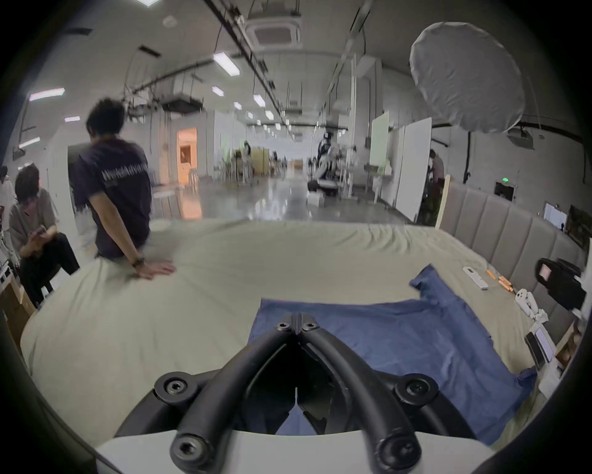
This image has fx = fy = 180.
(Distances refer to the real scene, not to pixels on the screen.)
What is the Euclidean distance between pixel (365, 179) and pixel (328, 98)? around 401.0 cm
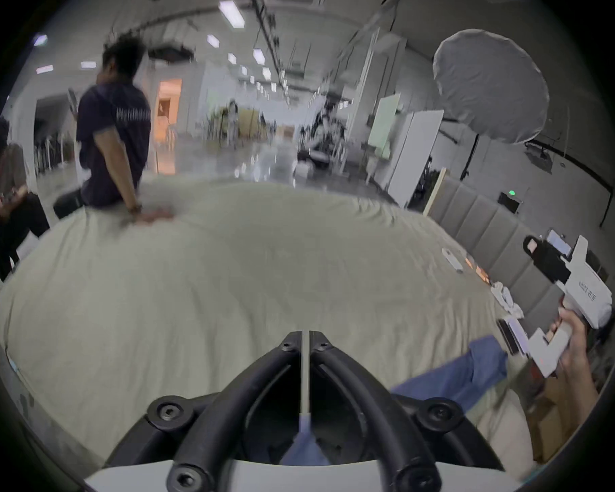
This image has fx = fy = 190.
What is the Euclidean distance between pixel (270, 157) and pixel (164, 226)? around 414.3 cm
